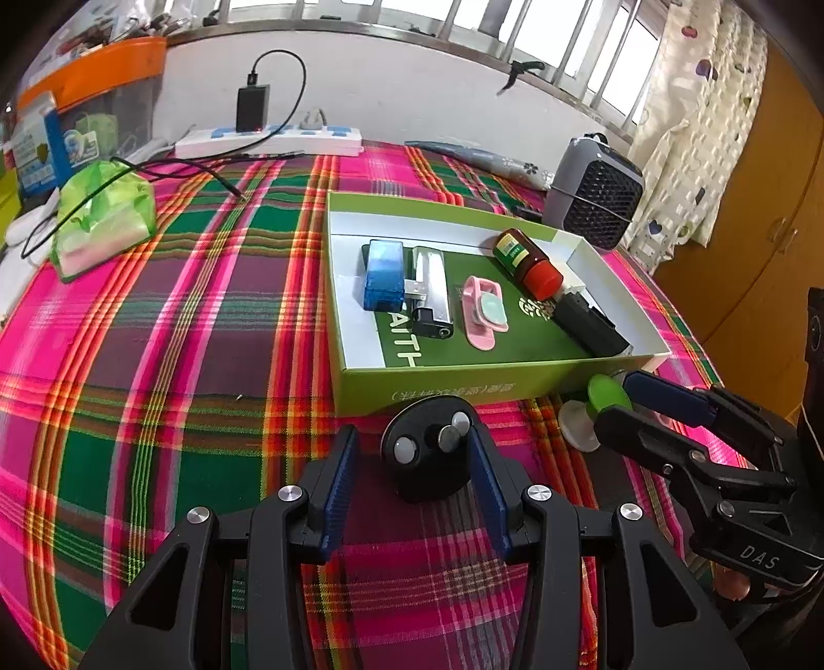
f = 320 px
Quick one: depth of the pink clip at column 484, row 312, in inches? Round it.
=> about 7 in
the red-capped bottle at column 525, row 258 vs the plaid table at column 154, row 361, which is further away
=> the red-capped bottle
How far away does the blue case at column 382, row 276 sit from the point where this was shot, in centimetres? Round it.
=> about 17 cm
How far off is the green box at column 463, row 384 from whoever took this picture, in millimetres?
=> about 131 mm
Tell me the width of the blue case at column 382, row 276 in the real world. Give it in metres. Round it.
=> about 0.02 m
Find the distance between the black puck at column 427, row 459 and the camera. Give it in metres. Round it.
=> about 0.11 m
